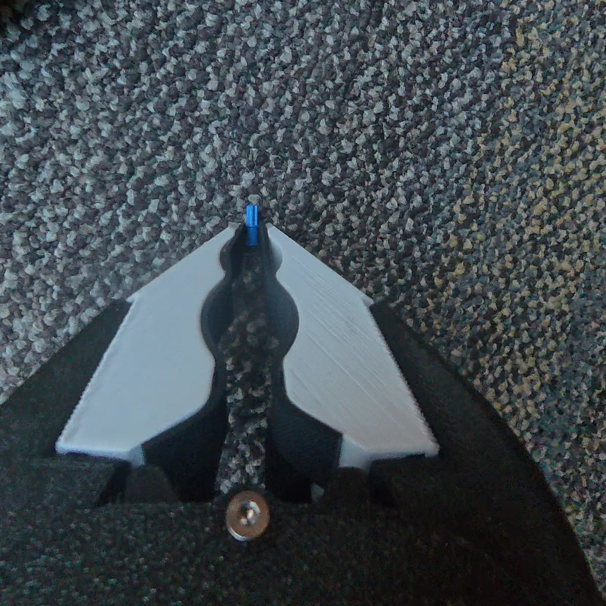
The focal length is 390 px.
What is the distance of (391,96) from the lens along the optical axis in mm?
160

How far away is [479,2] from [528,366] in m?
0.166

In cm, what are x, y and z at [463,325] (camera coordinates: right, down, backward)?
(7.1, 0.8, -19.0)

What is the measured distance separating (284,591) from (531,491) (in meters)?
0.041

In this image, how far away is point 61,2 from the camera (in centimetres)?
11.4

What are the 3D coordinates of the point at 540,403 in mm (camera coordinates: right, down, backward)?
(113, 47, -212)

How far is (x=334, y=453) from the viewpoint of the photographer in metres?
0.070

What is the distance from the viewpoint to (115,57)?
123 millimetres

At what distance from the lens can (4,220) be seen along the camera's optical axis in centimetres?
12.0

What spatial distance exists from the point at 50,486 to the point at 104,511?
0.012 m

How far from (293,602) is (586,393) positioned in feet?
0.730

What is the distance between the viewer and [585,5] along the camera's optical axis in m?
0.182

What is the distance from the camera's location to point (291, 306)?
0.319ft

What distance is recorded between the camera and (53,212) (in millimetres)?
125

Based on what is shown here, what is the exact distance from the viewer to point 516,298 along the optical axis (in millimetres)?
197

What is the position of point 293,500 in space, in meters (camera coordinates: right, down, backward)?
(-0.006, 0.083, -0.175)
